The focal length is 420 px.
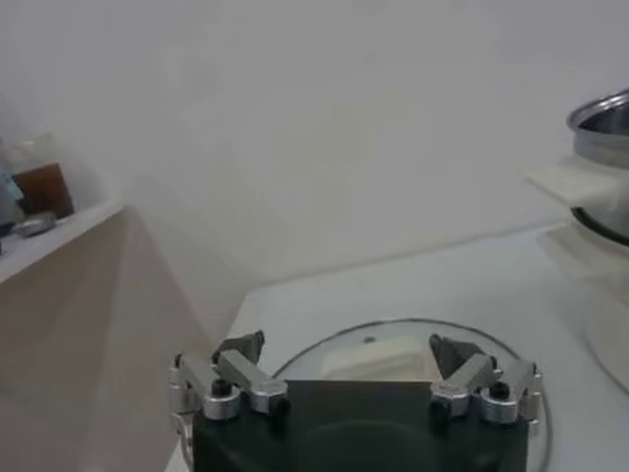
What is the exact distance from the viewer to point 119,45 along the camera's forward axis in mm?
623

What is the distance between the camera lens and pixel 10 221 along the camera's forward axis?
2.161ft

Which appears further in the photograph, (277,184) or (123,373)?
(123,373)

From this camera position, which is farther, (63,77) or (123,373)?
(123,373)

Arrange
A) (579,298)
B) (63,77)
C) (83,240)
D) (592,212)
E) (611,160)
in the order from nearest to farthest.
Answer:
(611,160)
(592,212)
(579,298)
(63,77)
(83,240)

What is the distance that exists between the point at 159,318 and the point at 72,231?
0.796 ft

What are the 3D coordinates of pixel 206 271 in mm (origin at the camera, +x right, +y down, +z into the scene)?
(-185, 61, 739)

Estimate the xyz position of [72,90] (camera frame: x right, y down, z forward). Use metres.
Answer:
(-0.365, -0.219, 0.652)

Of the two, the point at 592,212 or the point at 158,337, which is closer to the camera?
the point at 592,212

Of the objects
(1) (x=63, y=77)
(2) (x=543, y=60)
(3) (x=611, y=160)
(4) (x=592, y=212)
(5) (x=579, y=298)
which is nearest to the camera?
(3) (x=611, y=160)

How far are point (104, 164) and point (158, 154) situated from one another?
94 millimetres

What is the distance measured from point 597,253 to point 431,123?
1.215ft

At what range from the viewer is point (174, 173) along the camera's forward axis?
683 mm

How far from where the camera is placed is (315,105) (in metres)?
0.622

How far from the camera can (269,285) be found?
73.4cm

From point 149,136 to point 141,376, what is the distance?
1.534 ft

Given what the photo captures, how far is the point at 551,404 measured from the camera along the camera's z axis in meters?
0.334

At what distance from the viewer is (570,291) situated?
1.531ft

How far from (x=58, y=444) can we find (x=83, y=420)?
10.5cm

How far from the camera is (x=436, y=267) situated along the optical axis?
61.6cm

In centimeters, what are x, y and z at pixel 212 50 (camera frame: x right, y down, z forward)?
(-14.6, -26.4, 61.1)

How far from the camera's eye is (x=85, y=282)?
77.2cm

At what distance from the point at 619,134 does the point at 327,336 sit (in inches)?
14.69
